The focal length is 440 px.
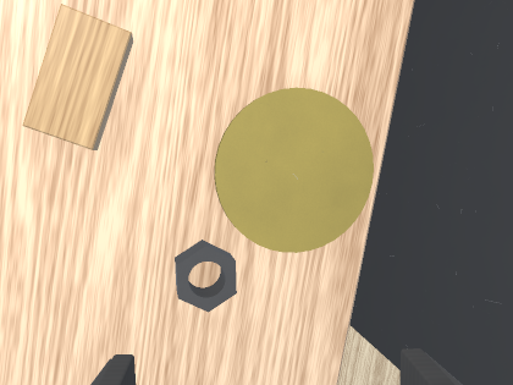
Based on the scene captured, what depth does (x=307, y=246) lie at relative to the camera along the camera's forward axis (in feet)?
0.851

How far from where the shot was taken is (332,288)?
27.1 cm

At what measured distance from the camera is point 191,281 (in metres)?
0.249

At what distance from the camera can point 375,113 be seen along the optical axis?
265mm

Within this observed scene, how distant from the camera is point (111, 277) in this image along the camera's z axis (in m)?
0.238

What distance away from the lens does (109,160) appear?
232 mm

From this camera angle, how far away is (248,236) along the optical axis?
25.0cm

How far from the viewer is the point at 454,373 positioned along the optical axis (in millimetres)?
493

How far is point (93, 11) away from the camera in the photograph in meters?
0.222
